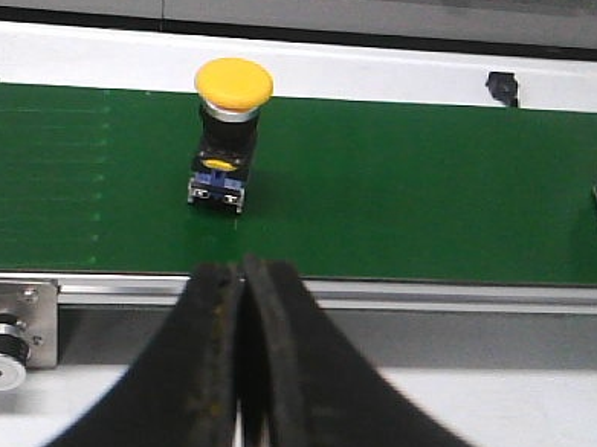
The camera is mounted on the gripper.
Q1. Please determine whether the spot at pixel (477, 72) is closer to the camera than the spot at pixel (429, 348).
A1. no

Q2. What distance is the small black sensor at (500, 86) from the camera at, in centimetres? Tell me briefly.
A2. Around 63.3 centimeters.

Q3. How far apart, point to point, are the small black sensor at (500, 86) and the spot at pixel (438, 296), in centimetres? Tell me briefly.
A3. approx 30.6 centimeters

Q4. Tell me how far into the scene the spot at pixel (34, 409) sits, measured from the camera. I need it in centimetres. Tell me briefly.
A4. Somewhere near 37.1 centimeters.

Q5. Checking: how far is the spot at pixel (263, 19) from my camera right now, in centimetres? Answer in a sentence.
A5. It's 63.6 centimeters away.

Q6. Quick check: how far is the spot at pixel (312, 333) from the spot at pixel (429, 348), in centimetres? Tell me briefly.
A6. Best guess: 35.9 centimeters.

